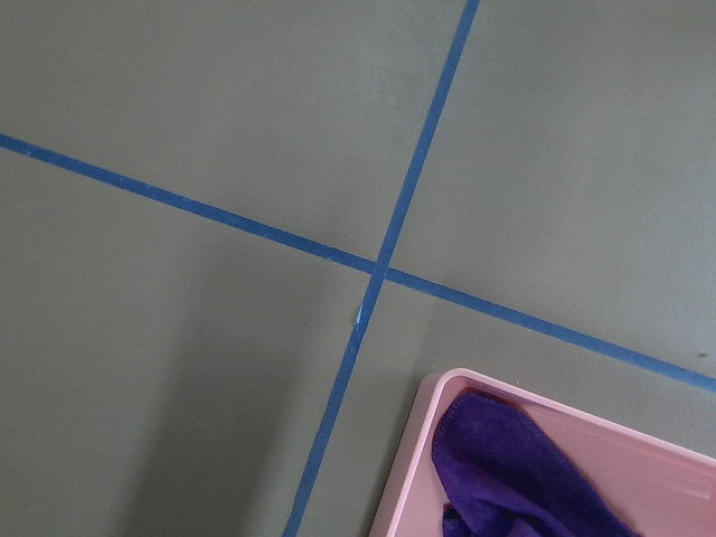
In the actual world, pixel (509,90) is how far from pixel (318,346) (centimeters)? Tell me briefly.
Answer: Just about 25.9 cm.
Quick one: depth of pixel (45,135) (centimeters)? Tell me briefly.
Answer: Approximately 40.5 cm.
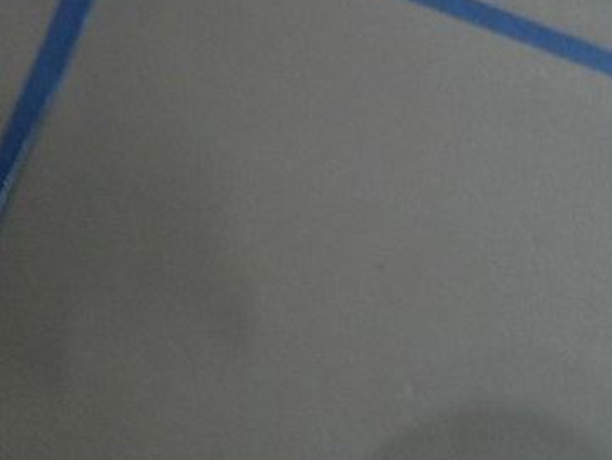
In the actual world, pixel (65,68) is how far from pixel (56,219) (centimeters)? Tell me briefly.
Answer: Just about 4.8 cm.
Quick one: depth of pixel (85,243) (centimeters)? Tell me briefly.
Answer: Approximately 24.6 cm.
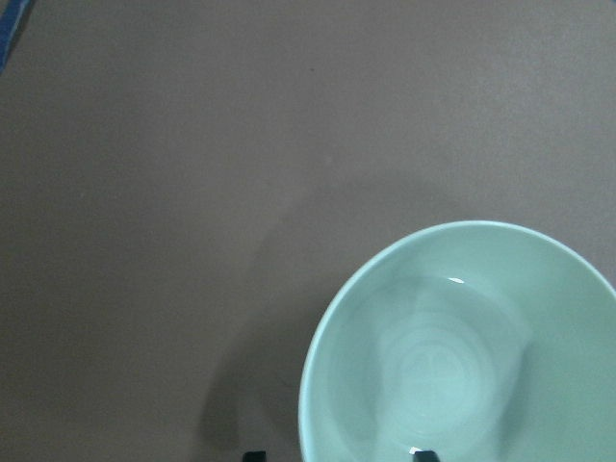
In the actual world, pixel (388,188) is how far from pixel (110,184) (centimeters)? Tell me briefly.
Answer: Just about 11.5 cm.
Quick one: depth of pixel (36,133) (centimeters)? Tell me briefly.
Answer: Approximately 17.8 cm.
